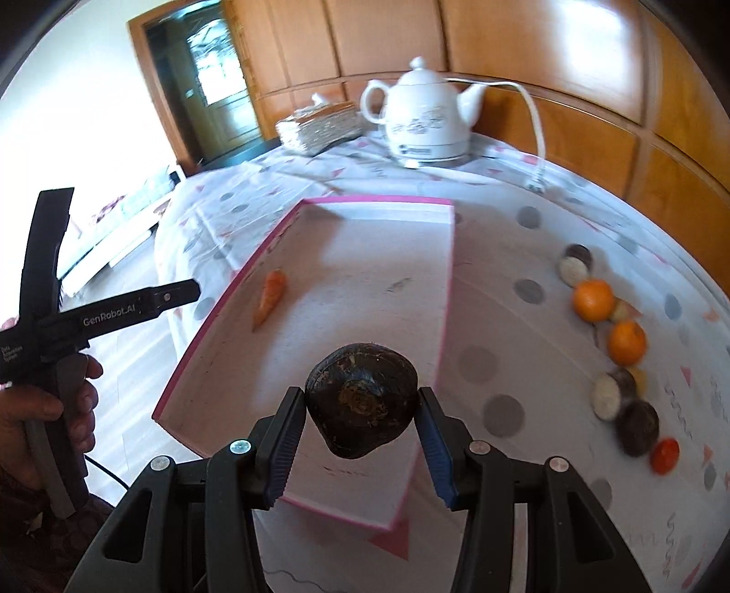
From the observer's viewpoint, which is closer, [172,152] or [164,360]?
[164,360]

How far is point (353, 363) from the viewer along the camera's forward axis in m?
0.11

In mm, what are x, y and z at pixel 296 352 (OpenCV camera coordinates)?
(-48, 27, 216)

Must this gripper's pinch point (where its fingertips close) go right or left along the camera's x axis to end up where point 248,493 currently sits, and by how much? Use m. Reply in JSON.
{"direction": "left", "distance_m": 0.031}

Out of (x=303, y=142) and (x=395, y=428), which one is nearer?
(x=395, y=428)

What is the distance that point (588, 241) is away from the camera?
0.23 m

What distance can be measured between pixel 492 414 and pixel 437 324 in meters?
0.08

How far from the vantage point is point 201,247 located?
36.6 centimetres

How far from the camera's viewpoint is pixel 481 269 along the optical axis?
24.1 cm

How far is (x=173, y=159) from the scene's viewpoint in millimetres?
1824

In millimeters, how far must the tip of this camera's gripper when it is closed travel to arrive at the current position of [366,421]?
29

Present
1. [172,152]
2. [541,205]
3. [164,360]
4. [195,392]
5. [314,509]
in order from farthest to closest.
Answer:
[172,152] > [164,360] > [541,205] > [195,392] > [314,509]

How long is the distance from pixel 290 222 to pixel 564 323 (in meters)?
0.31

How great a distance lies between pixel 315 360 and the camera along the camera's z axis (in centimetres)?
20.8

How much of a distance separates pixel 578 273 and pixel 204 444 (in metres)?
0.35

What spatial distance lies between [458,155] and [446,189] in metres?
0.14

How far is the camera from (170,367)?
3.012 feet

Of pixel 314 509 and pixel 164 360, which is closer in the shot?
pixel 314 509

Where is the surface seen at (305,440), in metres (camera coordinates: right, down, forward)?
(-0.035, 0.081, 0.169)

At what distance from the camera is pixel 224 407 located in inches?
7.60

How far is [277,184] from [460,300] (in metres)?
0.41

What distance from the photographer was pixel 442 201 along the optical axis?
0.905 feet

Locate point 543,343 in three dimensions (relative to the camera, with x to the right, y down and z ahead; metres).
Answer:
(0.145, 0.020, 0.186)

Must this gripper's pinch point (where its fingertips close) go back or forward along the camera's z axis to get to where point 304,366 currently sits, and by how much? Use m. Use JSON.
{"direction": "forward", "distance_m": 0.077}

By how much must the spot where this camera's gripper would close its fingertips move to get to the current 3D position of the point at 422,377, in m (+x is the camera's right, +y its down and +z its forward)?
(0.042, 0.004, 0.056)

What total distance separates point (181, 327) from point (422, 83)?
49.5 centimetres

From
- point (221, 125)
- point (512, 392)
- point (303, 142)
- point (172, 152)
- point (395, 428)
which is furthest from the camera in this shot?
point (221, 125)
